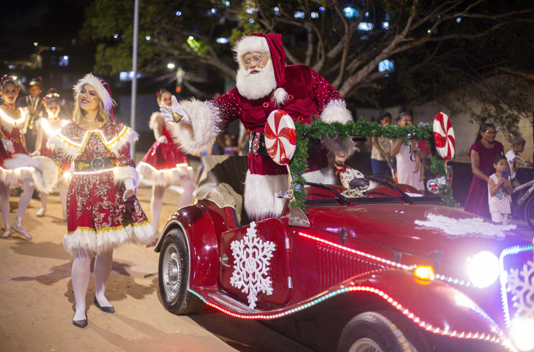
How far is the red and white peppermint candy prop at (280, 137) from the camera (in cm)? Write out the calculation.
Endpoints: (280, 109), (280, 165)
True size ≈ 37.3 cm
Apparent size = 165 − 109 = 56 px
Focal length ≈ 470 px
Depth = focal length × true size / apparent size = 470 × 37.3 / 56 = 313.1 cm
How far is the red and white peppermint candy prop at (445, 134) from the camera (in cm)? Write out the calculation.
Endpoints: (441, 112), (447, 161)
True size ≈ 38.4 cm
Apparent size = √((447 − 441)² + (161 − 112)²) = 49 px
Depth = focal length × true size / apparent size = 470 × 38.4 / 49 = 368.3 cm
